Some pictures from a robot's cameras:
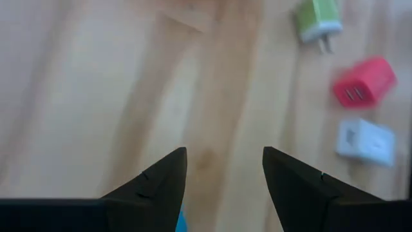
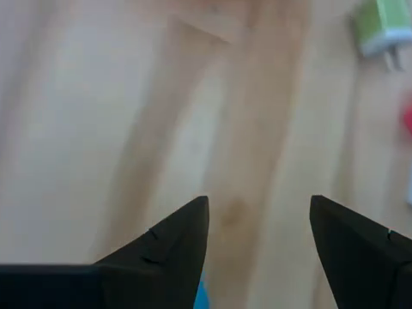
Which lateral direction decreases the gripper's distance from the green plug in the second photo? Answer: right
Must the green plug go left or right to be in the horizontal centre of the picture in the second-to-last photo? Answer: left
